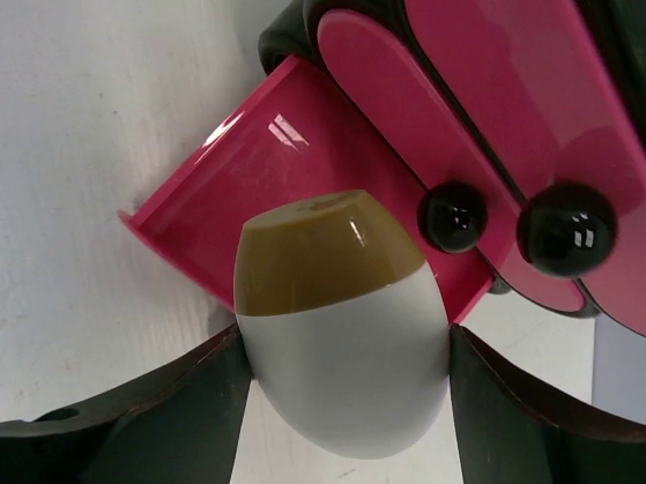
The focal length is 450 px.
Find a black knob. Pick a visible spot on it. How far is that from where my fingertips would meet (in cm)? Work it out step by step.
Where the fingertips would meet: at (350, 334), depth: about 14.9 cm
Black knob: at (566, 230), depth: about 13.2 cm
Forward = object depth - fingertip depth = 13.2 - 14.9 = -1.7 cm
Right of the fingertips: about 6.4 cm
Down from the fingertips: about -3.2 cm
Total distance = sqrt(forward^2 + right^2 + down^2) = sqrt((-1.7)^2 + 6.4^2 + (-3.2)^2) = 7.4 cm
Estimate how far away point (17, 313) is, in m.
0.200
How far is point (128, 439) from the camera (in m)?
0.070
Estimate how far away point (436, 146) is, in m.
0.173
